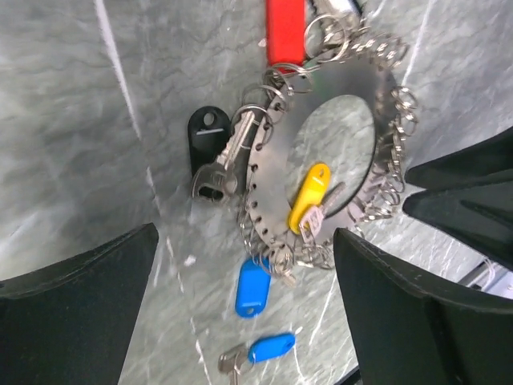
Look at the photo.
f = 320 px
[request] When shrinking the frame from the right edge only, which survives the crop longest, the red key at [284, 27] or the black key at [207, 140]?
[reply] the black key
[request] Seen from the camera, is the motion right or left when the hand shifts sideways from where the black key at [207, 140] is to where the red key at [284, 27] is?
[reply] right
